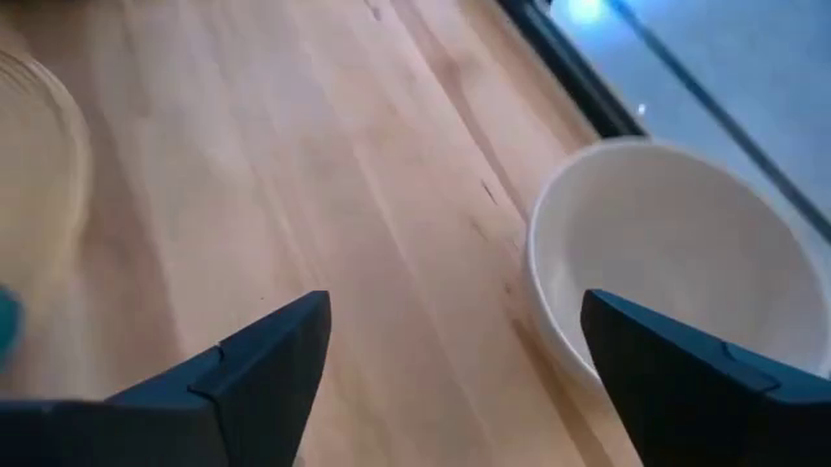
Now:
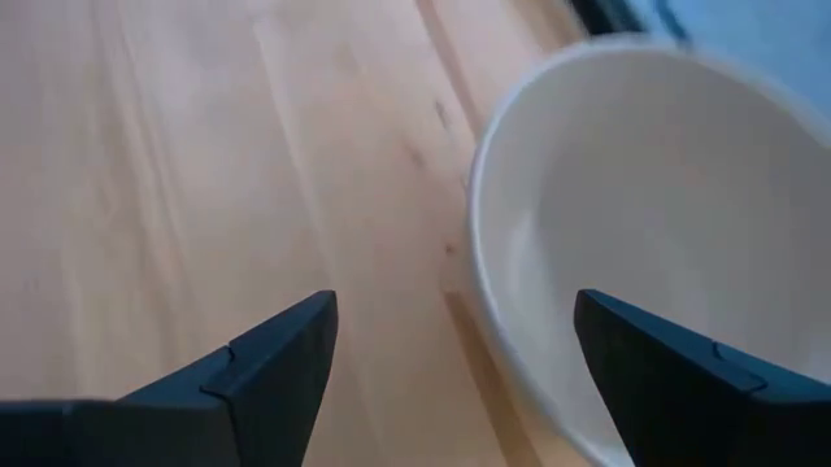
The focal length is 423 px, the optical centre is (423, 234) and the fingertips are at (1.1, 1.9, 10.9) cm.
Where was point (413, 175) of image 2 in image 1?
[473, 237]
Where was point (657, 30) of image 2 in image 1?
[649, 134]
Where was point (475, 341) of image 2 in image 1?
[537, 354]
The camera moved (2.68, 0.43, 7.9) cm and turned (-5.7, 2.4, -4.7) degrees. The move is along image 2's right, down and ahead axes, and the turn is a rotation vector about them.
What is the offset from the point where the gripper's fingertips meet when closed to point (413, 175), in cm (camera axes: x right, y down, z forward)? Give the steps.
Match in image 1: (473, 237)
Lens distortion: small
With the camera's turn undone = (473, 237) rotated by (5.7, -2.4, 4.7) degrees = (457, 198)
Disparity in x = 457 - 413 = 44 px
Pixels from centre = 457 - 423 = 34 px
Depth = (focal length · move right - pixels from centre · move ahead) / disparity = (423 · 2.68 - 34 · 7.9) / 44 = (1133.64 - 268.6) / 44 = 865.04 / 44 = 19.7 cm
Right of the camera = (x - centre x) · depth / focal length = (413 - 423) · 19.7 / 423 = -0.5 cm
Down from the camera = (y - centre y) · depth / focal length = (175 - 234) · 19.7 / 423 = -2.7 cm
Offset = (right, down, depth) - fingertips = (-0.5, -2.7, 19.7) - (1.1, 1.9, 10.9) = (-1.6, -4.6, 8.8) cm
Is that point where the fingertips would close? no
